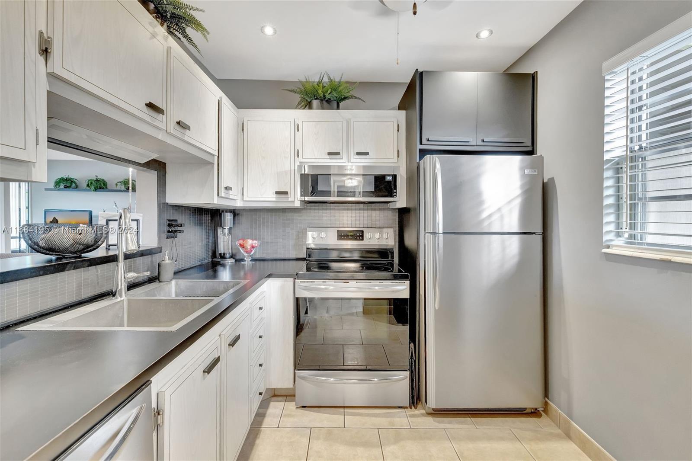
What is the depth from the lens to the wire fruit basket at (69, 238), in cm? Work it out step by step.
Edges: (20, 233), (106, 236)
True span across the line of sight: about 36.2 cm
Span in the image = sqrt((106 - 20)^2 + (236 - 233)^2) = 86 px
Focal length: about 300 px
Distance from the camera = focal length * true span / span in the image = 300 * 36.2 / 86 = 126.3 cm
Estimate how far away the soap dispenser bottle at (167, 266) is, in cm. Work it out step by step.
Edges: (166, 250), (165, 282)
True span across the line of sight: about 19.3 cm
Span in the image = sqrt((166 - 165)^2 + (282 - 250)^2) = 32 px
Distance from the camera = focal length * true span / span in the image = 300 * 19.3 / 32 = 180.9 cm
